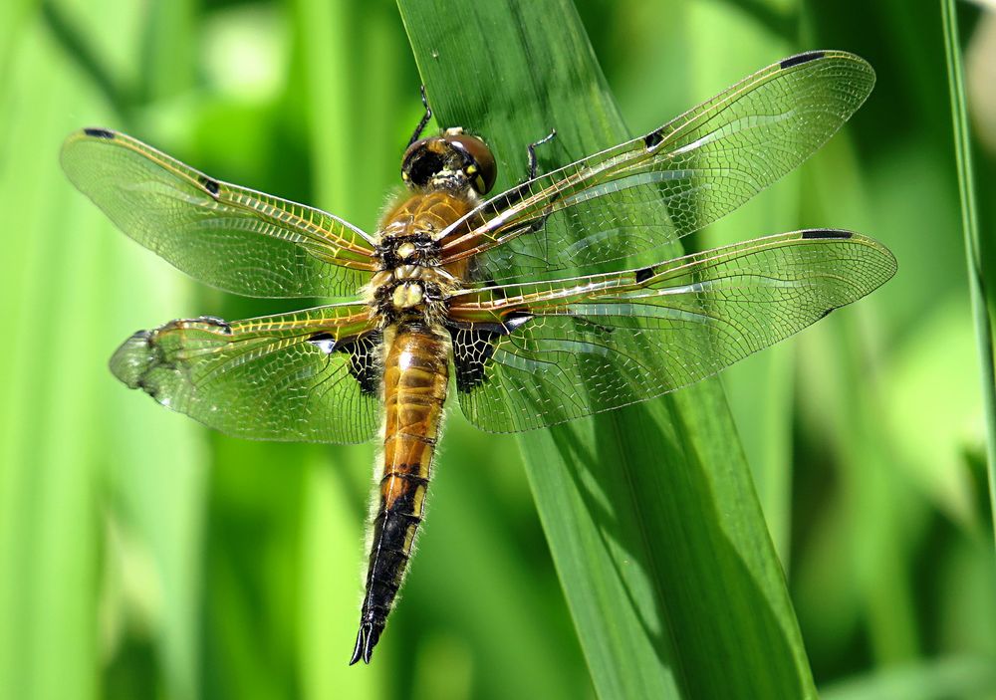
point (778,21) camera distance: 0.097 meters.
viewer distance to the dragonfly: 0.097 meters.
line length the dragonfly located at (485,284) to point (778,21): 0.033 meters.
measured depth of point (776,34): 0.098 meters.
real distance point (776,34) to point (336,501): 0.058 meters.
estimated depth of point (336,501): 0.112 meters.
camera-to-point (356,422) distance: 0.101 meters.
